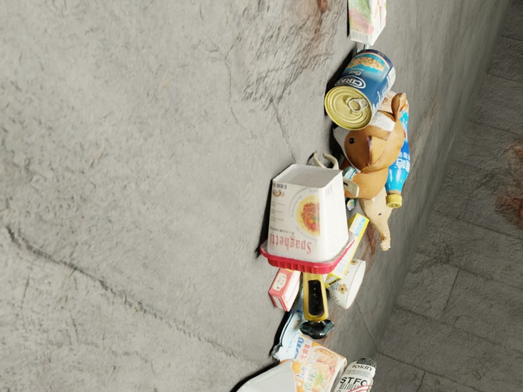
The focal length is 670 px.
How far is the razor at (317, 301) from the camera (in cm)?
115.1
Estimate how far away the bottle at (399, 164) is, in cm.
128.1
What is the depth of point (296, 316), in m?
1.22
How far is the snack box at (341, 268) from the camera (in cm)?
133.3
